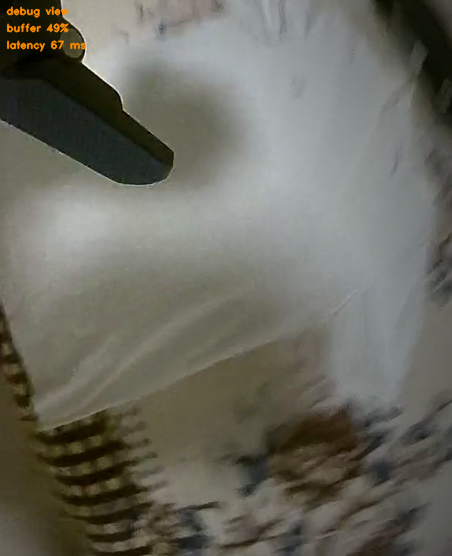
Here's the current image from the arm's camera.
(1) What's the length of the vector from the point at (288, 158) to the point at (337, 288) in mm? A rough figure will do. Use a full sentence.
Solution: The real-world distance between the point at (288, 158) and the point at (337, 288) is approximately 145 mm.
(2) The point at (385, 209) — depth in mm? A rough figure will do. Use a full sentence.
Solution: Measured from the camera, the point at (385, 209) is 474 mm away.
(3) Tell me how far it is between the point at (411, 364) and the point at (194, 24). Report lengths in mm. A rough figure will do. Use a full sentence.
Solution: The actual distance between the point at (411, 364) and the point at (194, 24) is close to 460 mm.
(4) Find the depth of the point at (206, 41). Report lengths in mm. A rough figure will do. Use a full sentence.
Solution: The point at (206, 41) has a depth from the camera of 459 mm.
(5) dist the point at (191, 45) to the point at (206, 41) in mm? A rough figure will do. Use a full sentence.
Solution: From the point at (191, 45) to the point at (206, 41) it is 18 mm.
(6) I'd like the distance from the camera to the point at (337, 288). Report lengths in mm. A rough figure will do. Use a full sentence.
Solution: In this image, the depth of the point at (337, 288) is roughly 459 mm.
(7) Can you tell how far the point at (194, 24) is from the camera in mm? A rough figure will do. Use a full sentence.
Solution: The distance between the lens and the point at (194, 24) is 459 mm.
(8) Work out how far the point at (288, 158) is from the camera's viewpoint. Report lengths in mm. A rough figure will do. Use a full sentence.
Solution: Measured from the camera, the point at (288, 158) is 461 mm away.
